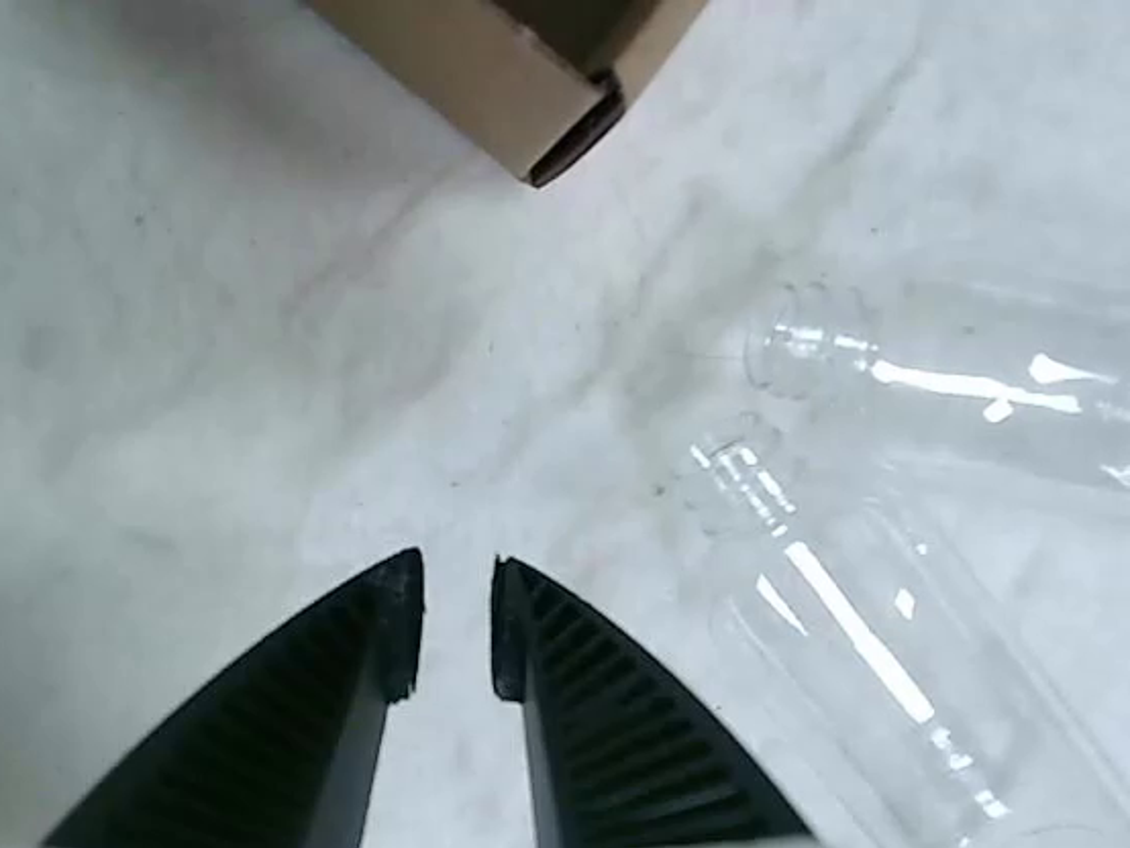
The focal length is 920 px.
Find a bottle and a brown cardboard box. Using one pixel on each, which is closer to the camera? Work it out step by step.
Bottle: at (996, 806), depth ~ 19.6 cm
Brown cardboard box: at (533, 76), depth ~ 11.8 cm
Depths: 11.8 < 19.6
Closer: brown cardboard box
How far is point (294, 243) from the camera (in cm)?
16.5
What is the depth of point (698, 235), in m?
0.176
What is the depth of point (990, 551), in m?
0.191
